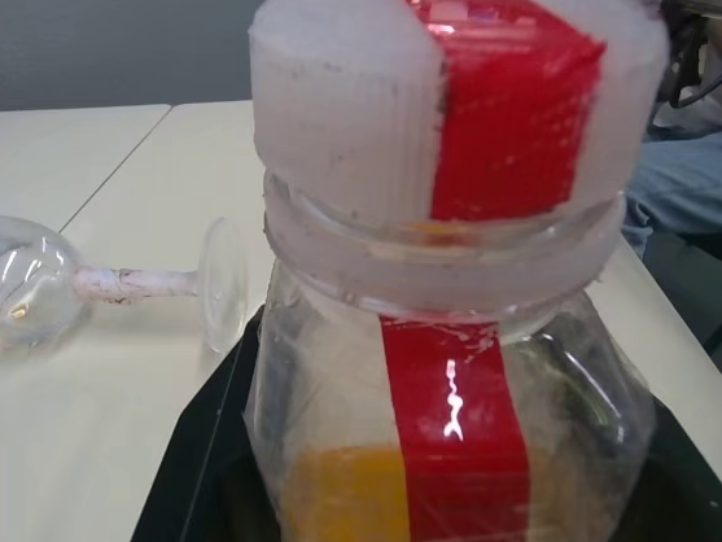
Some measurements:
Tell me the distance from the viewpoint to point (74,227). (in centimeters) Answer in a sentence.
From the lens, point (74,227) is about 37.9 centimeters away.
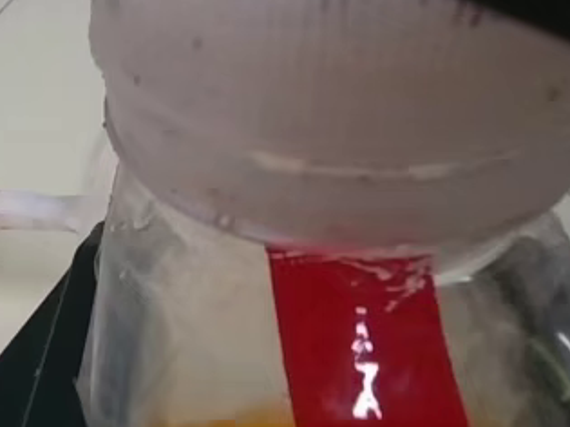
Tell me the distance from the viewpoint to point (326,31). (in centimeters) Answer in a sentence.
From the lens, point (326,31) is about 5.5 centimeters away.
